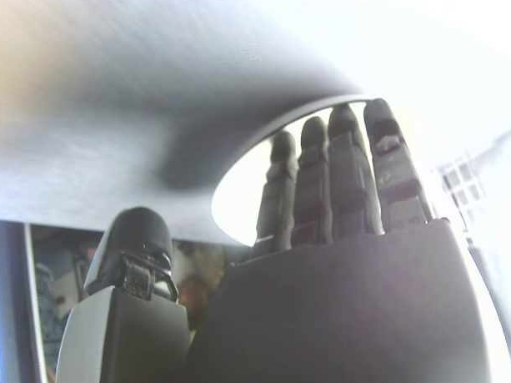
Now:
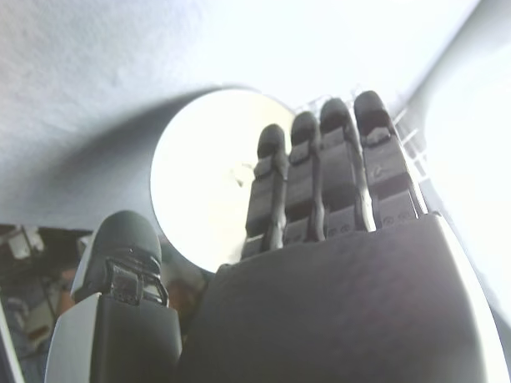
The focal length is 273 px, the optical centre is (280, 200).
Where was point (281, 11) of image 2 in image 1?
[431, 56]
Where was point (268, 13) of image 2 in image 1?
[417, 57]
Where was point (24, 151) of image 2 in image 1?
[113, 168]
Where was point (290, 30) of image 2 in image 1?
[427, 75]
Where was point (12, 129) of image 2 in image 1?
[110, 148]
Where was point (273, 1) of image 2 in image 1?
[430, 45]
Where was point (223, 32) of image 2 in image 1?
[363, 73]
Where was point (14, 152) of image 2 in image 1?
[103, 168]
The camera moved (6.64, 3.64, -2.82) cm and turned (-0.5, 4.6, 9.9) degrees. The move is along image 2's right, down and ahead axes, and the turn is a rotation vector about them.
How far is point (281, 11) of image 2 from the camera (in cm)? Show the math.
Match in image 1: (431, 56)
Lens distortion: small
With the camera's turn undone = (431, 56) rotated by (0.5, -4.6, -9.9) degrees = (378, 37)
Shift in x = 378 − 281 = 97 px
Pixels from centre = 378 − 280 = 98 px
Depth = (focal length × move right − pixels from centre × move ahead) ÷ shift = (273 × 6.64 − 98 × (-2.82)) ÷ 97 = (1812.72 − (-276.36)) ÷ 97 = 2089.08 ÷ 97 = 21.5 cm
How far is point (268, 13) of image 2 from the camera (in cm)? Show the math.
Match in image 1: (417, 57)
Lens distortion: small
With the camera's turn undone = (417, 57) rotated by (0.5, -4.6, -9.9) degrees = (366, 40)
Shift in x = 366 − 268 = 98 px
Pixels from centre = 366 − 280 = 86 px
Depth = (focal length × move right − pixels from centre × move ahead) ÷ shift = (273 × 6.64 − 86 × (-2.82)) ÷ 98 = (1812.72 − (-242.52)) ÷ 98 = 2055.24 ÷ 98 = 21.0 cm
